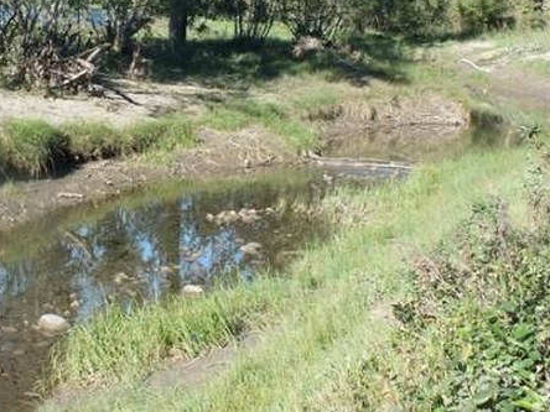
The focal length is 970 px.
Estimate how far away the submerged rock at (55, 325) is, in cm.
946.9
